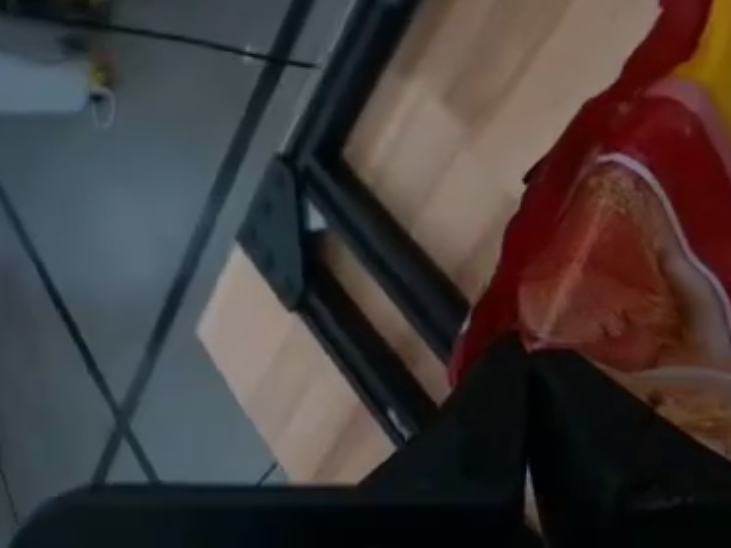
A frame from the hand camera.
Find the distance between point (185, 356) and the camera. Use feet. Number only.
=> 6.8
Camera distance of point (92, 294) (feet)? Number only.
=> 8.1
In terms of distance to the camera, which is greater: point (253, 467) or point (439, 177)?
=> point (253, 467)
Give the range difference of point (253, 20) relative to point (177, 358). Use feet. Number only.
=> -1.4
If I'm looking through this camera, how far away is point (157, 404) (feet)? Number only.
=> 7.3
